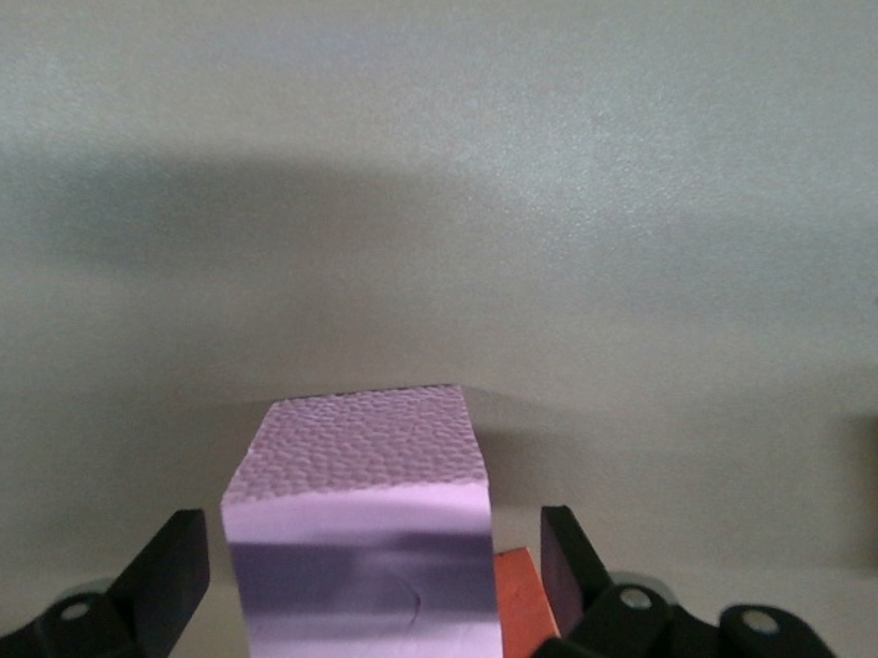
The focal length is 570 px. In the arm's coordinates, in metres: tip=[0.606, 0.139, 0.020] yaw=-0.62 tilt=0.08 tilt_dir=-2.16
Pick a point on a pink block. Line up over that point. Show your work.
Pink block: pixel (359, 526)
Going straight down, the gripper lands at: (375, 515)
Gap right in the image ≈ 0.000 m
Gap up in the image ≈ 0.021 m
Image right, in the arm's axes = (cos(yaw), sin(yaw)) = (cos(-0.62), sin(-0.62)) = (0.814, -0.581)
Image up, in the arm's axes = (-sin(yaw), cos(yaw)) = (0.581, 0.814)
Move = gap right × image right + gap up × image up = 0.000 × (0.814, -0.581) + 0.021 × (0.581, 0.814) = (0.012, 0.017) m
Goal = tip + move = (0.606, 0.139) + (0.012, 0.017) = (0.618, 0.156) m
Length of the move = √(0.012² + 0.017²) = 0.021 m
Lined up before moving (within 0.02 m)? 0.021 ≥ 0.02, so no
